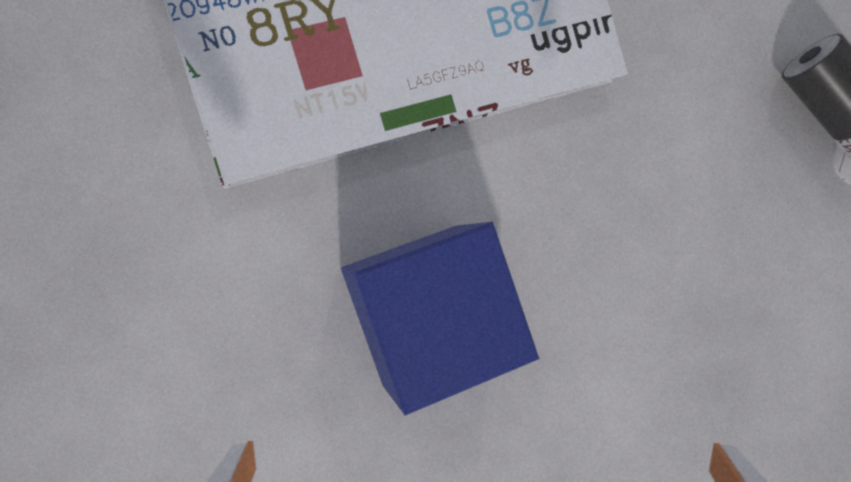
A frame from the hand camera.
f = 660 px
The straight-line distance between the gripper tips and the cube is 6.7 cm.
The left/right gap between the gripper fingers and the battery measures 14.6 cm to the right.
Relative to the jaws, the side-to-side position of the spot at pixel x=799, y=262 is 14.9 cm to the right.
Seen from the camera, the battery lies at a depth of 26.3 cm.
